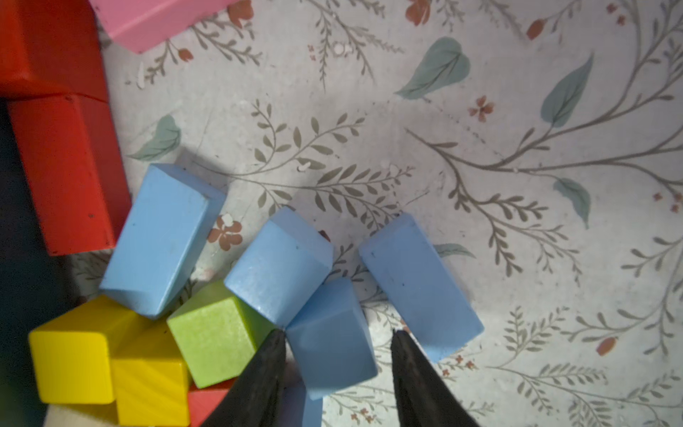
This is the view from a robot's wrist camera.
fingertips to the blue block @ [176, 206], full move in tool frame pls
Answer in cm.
Move the gripper 7.1 cm left, 4.3 cm up and 2.9 cm forward.
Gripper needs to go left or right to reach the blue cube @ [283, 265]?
It's left for the blue cube @ [283, 265].
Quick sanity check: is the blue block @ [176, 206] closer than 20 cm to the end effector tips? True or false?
true
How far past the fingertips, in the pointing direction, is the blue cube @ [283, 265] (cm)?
Approximately 1.1 cm.
